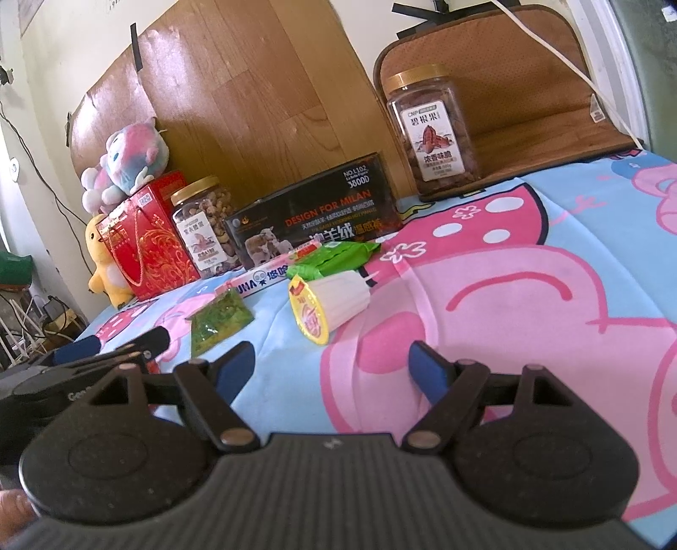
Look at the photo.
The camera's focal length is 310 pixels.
| farther target (the point at [146, 66], the jelly cup located at [330, 305]) | the point at [146, 66] |
| camera-nearest of the point at [552, 466] and the point at [425, 190] | the point at [552, 466] |
| lens-to-point at [371, 210] distance | 13 inches |
| estimated depth of the point at [192, 302] | 16 inches |
